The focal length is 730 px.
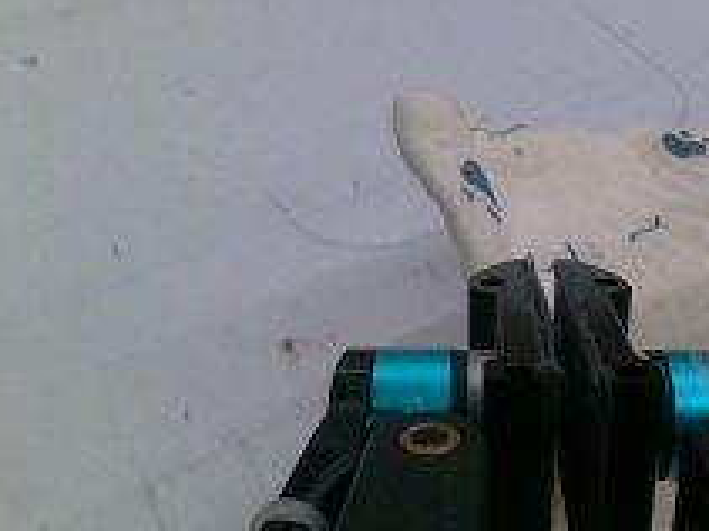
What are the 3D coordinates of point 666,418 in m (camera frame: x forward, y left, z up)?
(0.076, -0.034, -0.017)

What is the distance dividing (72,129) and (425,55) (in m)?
0.116

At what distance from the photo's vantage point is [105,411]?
166 millimetres

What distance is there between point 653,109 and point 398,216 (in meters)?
0.099

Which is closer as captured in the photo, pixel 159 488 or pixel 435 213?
pixel 159 488

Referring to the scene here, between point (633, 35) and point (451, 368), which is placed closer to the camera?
point (451, 368)

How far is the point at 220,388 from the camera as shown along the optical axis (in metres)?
0.168

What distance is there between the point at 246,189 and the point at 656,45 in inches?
6.28

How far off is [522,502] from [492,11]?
23.6 cm

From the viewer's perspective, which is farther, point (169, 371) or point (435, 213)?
point (435, 213)

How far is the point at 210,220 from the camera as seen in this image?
0.674 ft

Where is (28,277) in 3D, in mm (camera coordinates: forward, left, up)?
(195, 79, -3)

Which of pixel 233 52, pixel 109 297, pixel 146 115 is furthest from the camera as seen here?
pixel 233 52

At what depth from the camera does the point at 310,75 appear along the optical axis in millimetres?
252

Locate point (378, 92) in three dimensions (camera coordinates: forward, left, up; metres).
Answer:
(0.243, -0.009, 0.057)

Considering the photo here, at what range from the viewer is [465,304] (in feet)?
0.590

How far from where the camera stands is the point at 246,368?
17.1cm

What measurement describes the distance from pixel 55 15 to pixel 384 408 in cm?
25.2

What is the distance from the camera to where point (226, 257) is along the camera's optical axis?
0.196 m

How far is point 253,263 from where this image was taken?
0.193 meters

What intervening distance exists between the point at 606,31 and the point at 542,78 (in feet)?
0.140

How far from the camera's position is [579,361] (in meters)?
0.083

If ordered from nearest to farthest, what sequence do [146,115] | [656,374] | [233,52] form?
[656,374], [146,115], [233,52]
